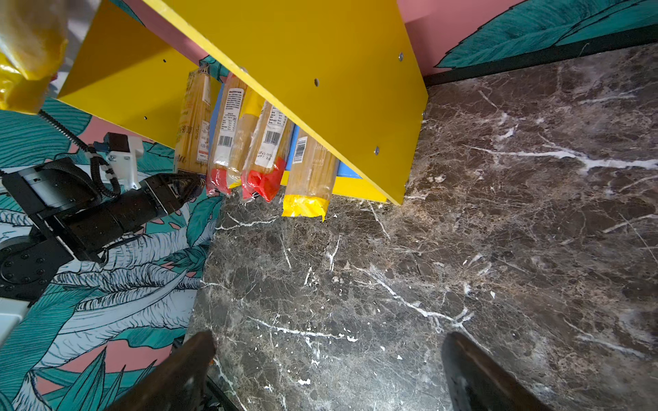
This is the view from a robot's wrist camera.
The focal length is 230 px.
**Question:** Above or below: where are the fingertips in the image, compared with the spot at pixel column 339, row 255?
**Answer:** Below.

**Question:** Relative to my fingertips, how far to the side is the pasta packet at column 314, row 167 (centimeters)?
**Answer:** Left 1.9 centimeters.

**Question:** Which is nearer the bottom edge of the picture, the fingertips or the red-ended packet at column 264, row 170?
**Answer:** The fingertips.

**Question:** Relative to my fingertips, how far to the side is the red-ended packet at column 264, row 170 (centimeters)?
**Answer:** Left 10.4 centimeters.

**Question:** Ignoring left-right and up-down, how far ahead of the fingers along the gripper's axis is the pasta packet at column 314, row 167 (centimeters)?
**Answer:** 24.6 centimeters.

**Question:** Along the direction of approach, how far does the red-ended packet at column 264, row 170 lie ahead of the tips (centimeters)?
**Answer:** 30.2 centimeters.

